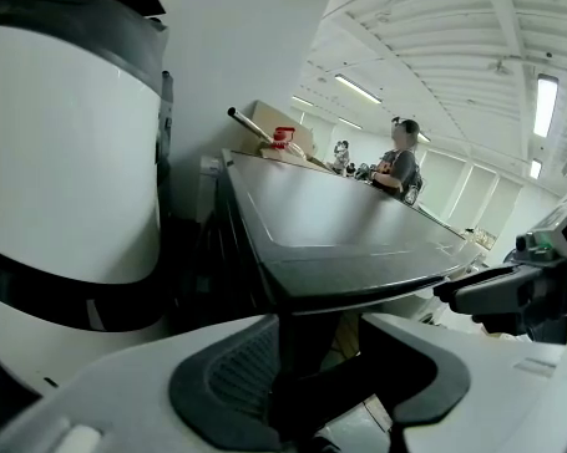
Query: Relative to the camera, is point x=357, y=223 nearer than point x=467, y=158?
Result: yep
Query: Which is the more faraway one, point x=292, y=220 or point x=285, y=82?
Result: point x=285, y=82
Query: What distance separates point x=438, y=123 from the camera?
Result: 3236 mm
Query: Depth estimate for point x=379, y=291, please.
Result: 132 mm
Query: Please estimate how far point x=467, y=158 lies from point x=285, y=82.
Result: 6086 mm
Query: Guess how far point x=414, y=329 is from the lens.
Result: 62 mm
